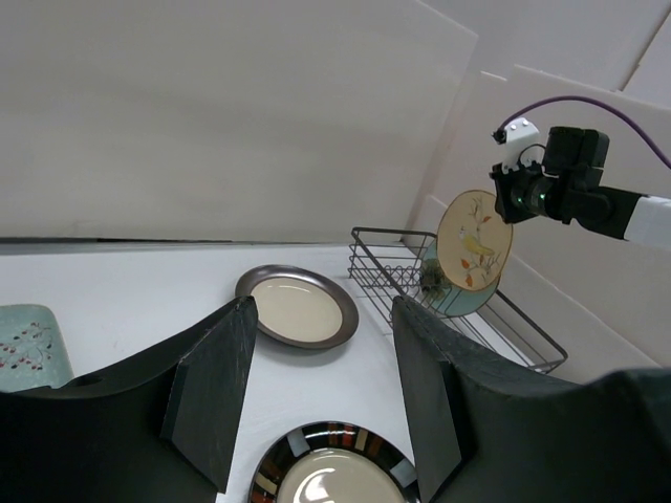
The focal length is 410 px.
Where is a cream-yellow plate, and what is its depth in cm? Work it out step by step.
Position in the image: (474, 240)
Endpoints: (458, 285), (489, 193)
Size in pixels = sqrt((489 - 458)**2 + (285 - 193)**2) = 97 px
Actual size ~ 18.5 cm
Depth = focal length * actual size / size in pixels = 410 * 18.5 / 97 = 78.2 cm
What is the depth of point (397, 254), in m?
1.10
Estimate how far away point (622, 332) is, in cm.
76.7
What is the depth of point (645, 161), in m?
0.72
